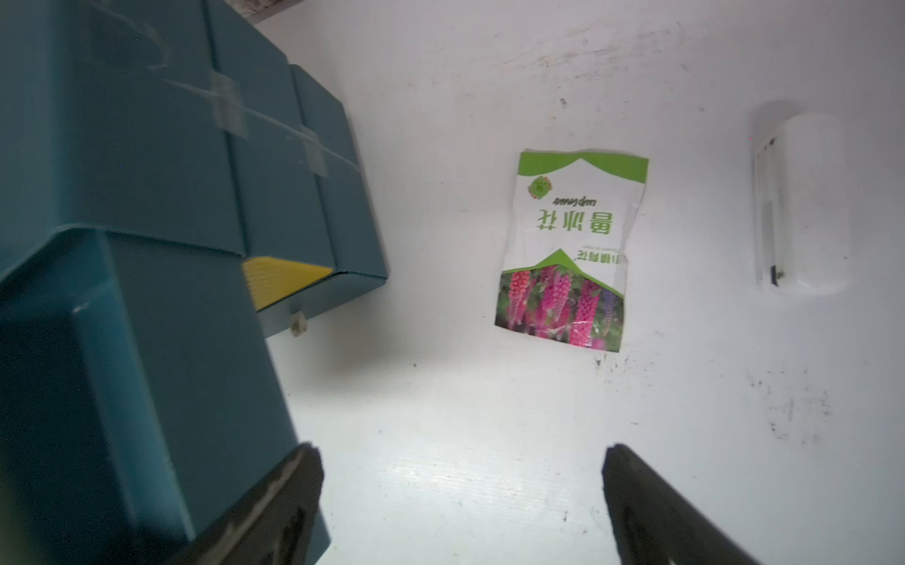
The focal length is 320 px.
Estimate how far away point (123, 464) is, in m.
0.234
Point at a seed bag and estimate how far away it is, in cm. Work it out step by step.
Pixel: (576, 201)
Edges: (509, 236), (624, 254)
Size in pixels = √((624 - 509)² + (254 - 236)²) = 116 px
Actual size ≈ 9.1 cm
Depth = focal length · actual size / size in pixels = 320 · 9.1 / 116 = 25.1 cm
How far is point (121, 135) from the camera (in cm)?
14.9
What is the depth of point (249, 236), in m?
0.191
